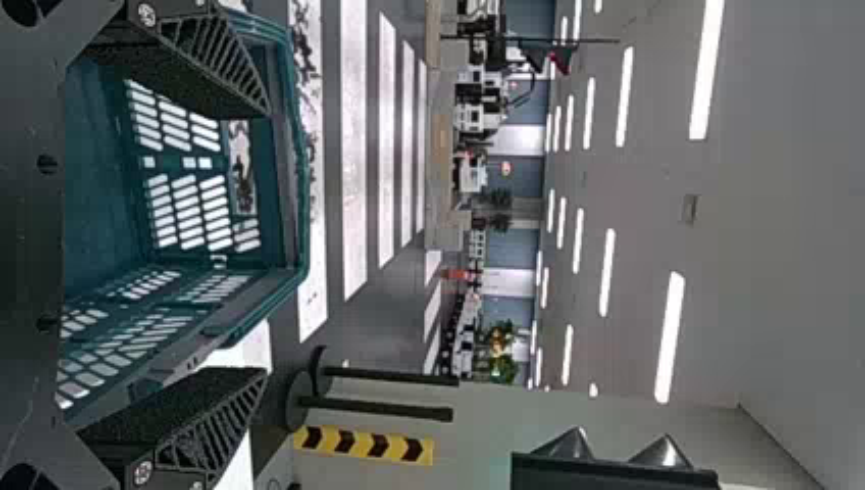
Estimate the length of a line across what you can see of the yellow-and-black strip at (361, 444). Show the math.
Real size ~ 78.8 cm
Edge pixels: (294, 436), (434, 453)
Size in pixels = sqrt((434 - 294)**2 + (453 - 436)**2) = 141 px
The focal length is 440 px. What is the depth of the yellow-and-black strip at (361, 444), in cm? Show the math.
Distance = focal length * real size / size in pixels = 440 * 78.8 / 141 = 245.9 cm
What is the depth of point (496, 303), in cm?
1379.4
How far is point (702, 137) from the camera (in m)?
3.555
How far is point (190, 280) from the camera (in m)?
0.362
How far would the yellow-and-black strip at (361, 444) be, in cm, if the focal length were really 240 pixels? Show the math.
Distance = focal length * real size / size in pixels = 240 * 78.8 / 141 = 134.1 cm
